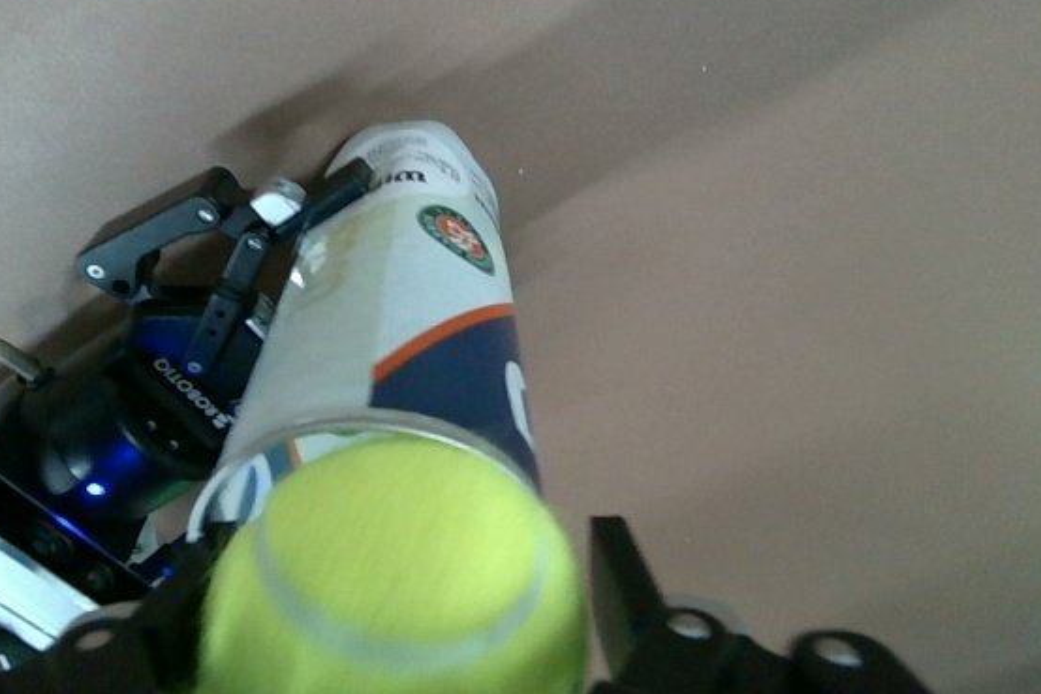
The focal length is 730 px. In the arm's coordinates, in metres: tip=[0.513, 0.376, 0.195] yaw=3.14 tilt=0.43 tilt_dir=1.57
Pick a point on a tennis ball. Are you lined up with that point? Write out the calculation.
Tennis ball: at (403, 587)
Spot straight below the gripper: (432, 188)
Gap right in the picture ≈ 0.002 m
Gap up in the picture ≈ 0.036 m (as if seen from straight overhead; perspective puts the point's pixel below the landing spot)
Picture right, in the arm's axes = (cos(yaw), sin(yaw)) = (cos(3.14), sin(3.14)) = (-1.000, 0.002)
Picture up, in the arm's axes = (-sin(yaw), cos(yaw)) = (-0.002, -1.000)
Move = gap right * picture right + gap up * picture up = 0.002 * (-1.000, 0.002) + 0.036 * (-0.002, -1.000) = (-0.002, -0.036) m
Goal = tip + move = (0.513, 0.376) + (-0.002, -0.036) = (0.511, 0.340) m
Length of the move = sqrt((-0.002)^2 + (-0.036)^2) = 0.036 m
Lined up (within 0.02 m)? 0.036 >= 0.02, so no
